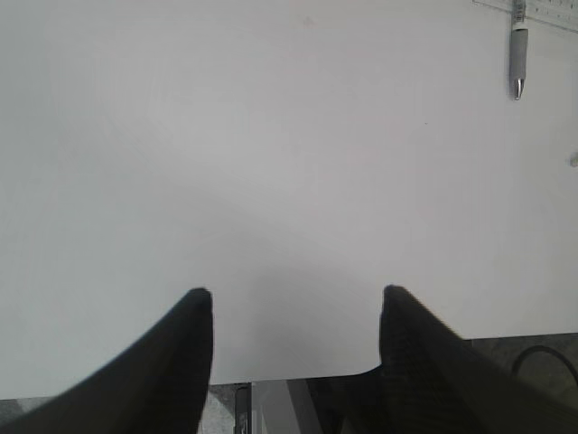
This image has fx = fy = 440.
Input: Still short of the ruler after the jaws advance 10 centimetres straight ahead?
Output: yes
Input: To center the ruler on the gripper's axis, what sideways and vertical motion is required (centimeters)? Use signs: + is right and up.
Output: 21.4, 8.5
